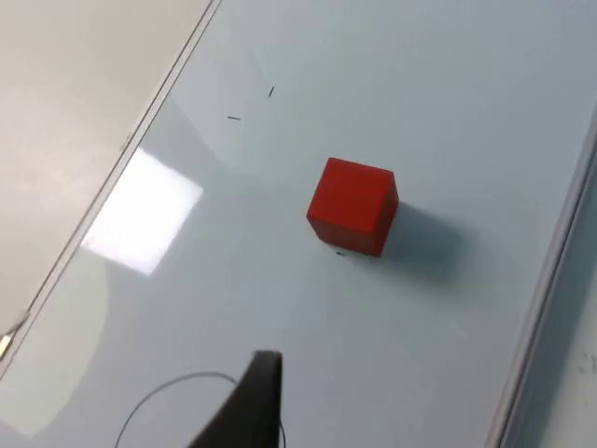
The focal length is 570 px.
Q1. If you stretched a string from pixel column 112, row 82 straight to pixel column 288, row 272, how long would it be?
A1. 28.3 cm

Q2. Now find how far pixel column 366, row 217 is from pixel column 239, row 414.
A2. 29.2 cm

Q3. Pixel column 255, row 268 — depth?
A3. 43.6 cm

